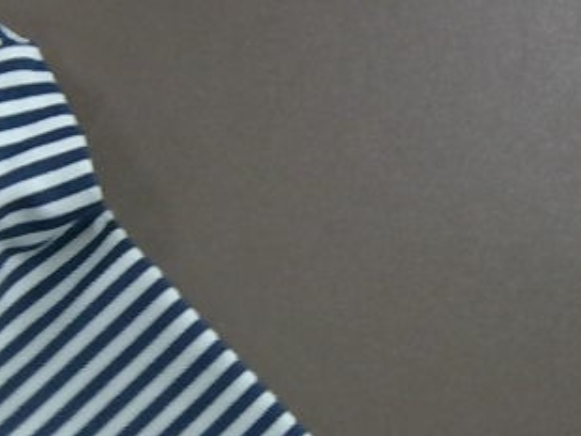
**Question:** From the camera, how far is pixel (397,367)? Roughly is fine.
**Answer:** 0.19 m

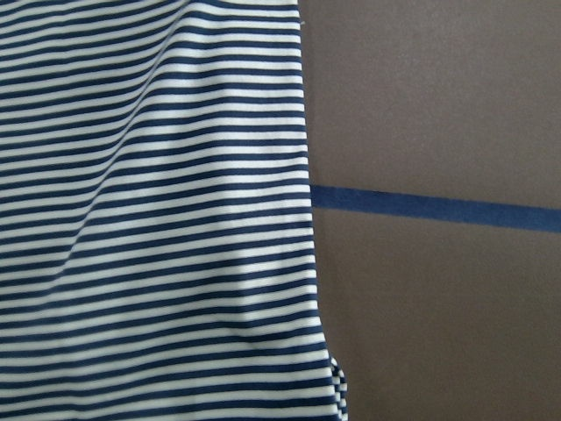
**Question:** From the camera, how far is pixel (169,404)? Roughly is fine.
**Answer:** 0.16 m

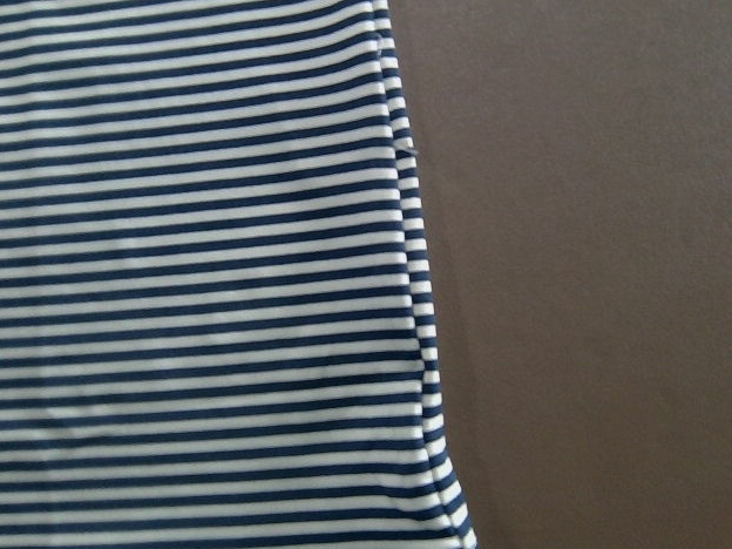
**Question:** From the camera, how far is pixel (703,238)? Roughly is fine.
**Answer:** 0.16 m

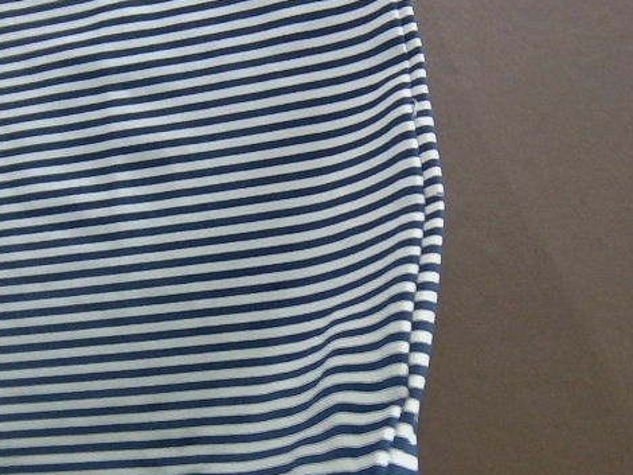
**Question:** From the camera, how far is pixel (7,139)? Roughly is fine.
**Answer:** 0.24 m

